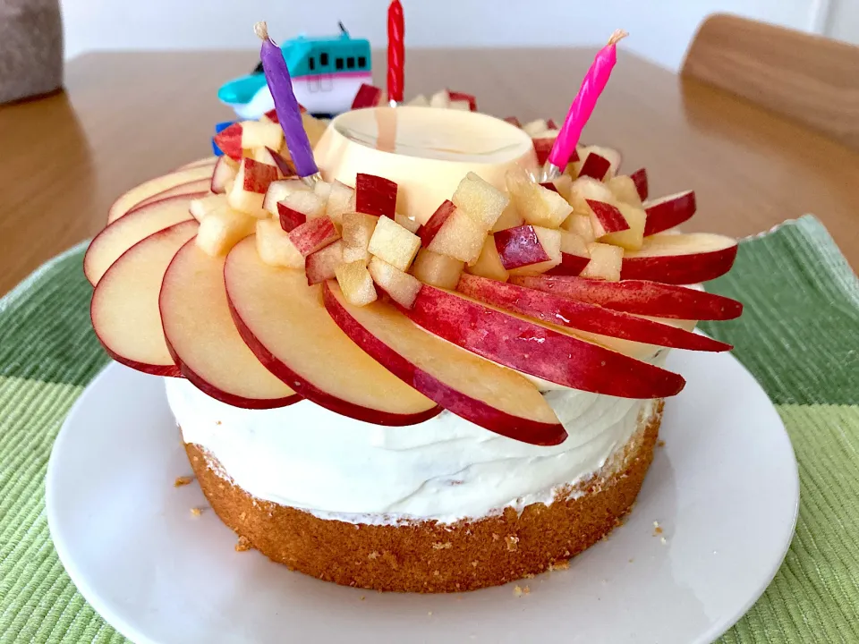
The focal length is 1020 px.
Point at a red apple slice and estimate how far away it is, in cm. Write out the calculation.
Pixel: (538, 349)
Edges: (403, 311), (677, 392)
Apparent size = sqrt((677 - 403)^2 + (392 - 311)^2) = 286 px
True size ≈ 8.3 cm
Distance = focal length * true size / apparent size = 1020 * 8.3 / 286 = 29.6 cm
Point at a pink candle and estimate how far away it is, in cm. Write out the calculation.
Pixel: (584, 103)
Edges: (556, 171), (618, 29)
Apparent size = sqrt((618 - 556)^2 + (171 - 29)^2) = 155 px
True size ≈ 5.1 cm
Distance = focal length * true size / apparent size = 1020 * 5.1 / 155 = 33.6 cm
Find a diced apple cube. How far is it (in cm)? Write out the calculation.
Pixel: (537, 201)
Edges: (506, 178), (563, 221)
Apparent size = sqrt((563 - 506)^2 + (221 - 178)^2) = 71 px
True size ≈ 2.3 cm
Distance = focal length * true size / apparent size = 1020 * 2.3 / 71 = 33.0 cm
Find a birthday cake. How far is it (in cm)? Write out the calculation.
Pixel: (411, 331)
Edges: (93, 295), (728, 349)
Apparent size = sqrt((728 - 93)^2 + (349 - 295)^2) = 637 px
True size ≈ 20.3 cm
Distance = focal length * true size / apparent size = 1020 * 20.3 / 637 = 32.5 cm
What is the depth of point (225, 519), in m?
0.358
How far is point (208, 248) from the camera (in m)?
0.342
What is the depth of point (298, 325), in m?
0.308
